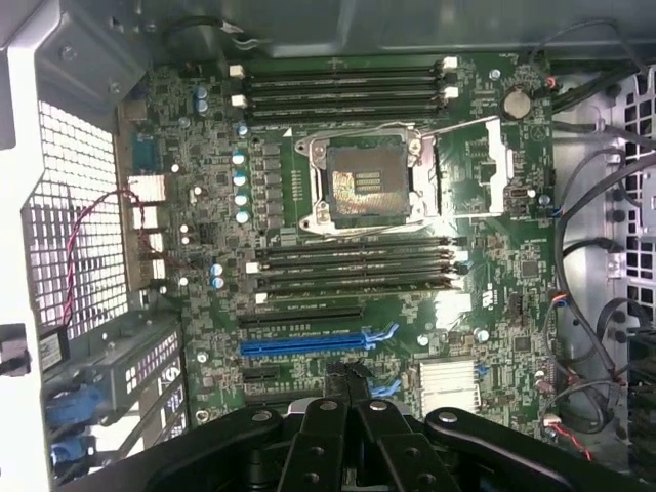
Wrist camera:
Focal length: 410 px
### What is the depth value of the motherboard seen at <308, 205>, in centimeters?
That's 29.3 centimeters.

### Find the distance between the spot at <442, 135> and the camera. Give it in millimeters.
Roughly 295 millimeters.

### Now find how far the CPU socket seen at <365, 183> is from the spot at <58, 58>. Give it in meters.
Around 0.191 meters, point to point.

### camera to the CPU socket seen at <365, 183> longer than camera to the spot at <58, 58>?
Yes

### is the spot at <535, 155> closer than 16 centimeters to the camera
No

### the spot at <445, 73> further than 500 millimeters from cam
No

